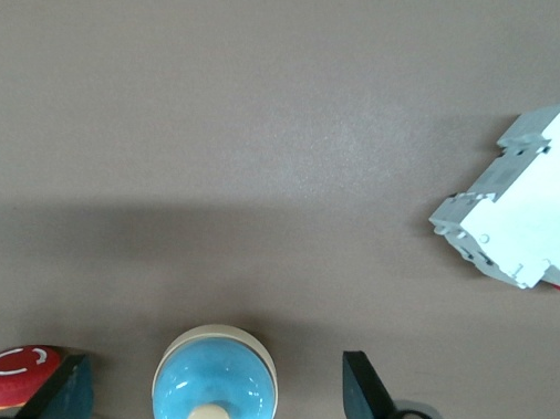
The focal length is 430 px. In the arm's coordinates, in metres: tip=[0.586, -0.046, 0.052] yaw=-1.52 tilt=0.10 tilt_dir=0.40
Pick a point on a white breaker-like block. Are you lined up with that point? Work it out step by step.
White breaker-like block: pixel (524, 222)
Going straight down, the gripper lands at: (226, 316)
Error right in the image ≈ 0.132 m
Error up in the image ≈ 0.050 m
Image right, in the arm's axes = (cos(yaw), sin(yaw)) = (cos(-1.52), sin(-1.52)) = (0.051, -0.999)
Image up, in the arm's axes = (-sin(yaw), cos(yaw)) = (0.999, 0.051)
Move = error right * image right + error up * image up = 0.132 * (0.051, -0.999) + 0.050 * (0.999, 0.051) = (0.057, -0.129) m
New position = tip + move = (0.586, -0.046) + (0.057, -0.129) = (0.643, -0.175) m
Length of the move = sqrt(0.057^2 + (-0.129)^2) = 0.141 m
Lined up (within 0.02 m)? 0.141 >= 0.02, so no
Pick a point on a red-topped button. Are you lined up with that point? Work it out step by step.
Red-topped button: pixel (7, 379)
Going straight down, the gripper lands at: (226, 316)
Error right in the image ≈ -0.099 m
Error up in the image ≈ -0.021 m
Image right, in the arm's axes = (cos(yaw), sin(yaw)) = (cos(-1.52), sin(-1.52)) = (0.051, -0.999)
Image up, in the arm's axes = (-sin(yaw), cos(yaw)) = (0.999, 0.051)
Move = error right * image right + error up * image up = -0.099 * (0.051, -0.999) + (-0.021) * (0.999, 0.051) = (-0.026, 0.098) m
New position = tip + move = (0.586, -0.046) + (-0.026, 0.098) = (0.560, 0.052) m
Length of the move = sqrt((-0.026)^2 + 0.098^2) = 0.101 m
Lined up (within 0.02 m)? 0.101 >= 0.02, so no
